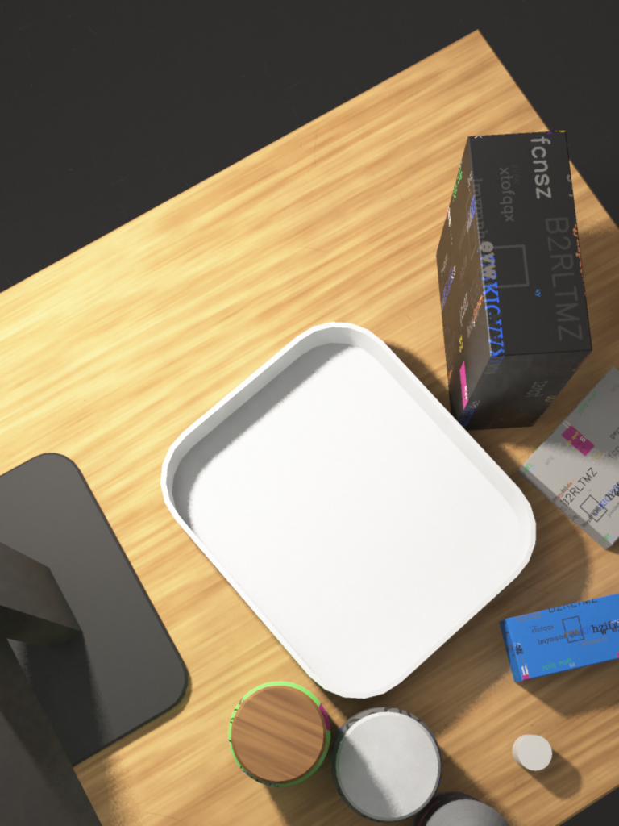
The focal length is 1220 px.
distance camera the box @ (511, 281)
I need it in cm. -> 76.1 cm
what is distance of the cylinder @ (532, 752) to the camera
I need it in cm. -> 87.5 cm
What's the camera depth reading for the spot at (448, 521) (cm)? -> 93.6 cm
